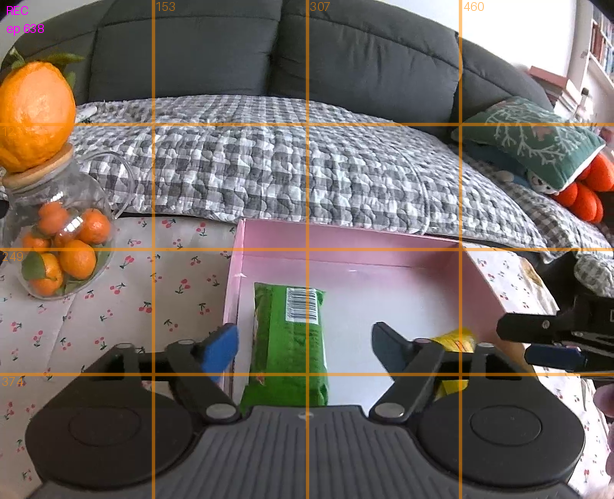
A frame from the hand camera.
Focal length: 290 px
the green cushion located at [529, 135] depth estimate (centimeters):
50.9
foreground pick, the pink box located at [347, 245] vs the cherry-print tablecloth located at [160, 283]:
cherry-print tablecloth
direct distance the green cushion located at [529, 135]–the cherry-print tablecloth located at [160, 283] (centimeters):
83.5
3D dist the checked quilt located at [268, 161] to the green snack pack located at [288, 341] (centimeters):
23.2
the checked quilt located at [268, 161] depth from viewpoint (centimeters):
32.7
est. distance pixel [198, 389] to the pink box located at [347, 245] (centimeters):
23.9
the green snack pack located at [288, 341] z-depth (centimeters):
17.1
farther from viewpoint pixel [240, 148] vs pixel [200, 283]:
pixel [240, 148]
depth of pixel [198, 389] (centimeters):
6.8
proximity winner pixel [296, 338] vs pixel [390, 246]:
pixel [296, 338]
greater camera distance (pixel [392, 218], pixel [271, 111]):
pixel [271, 111]
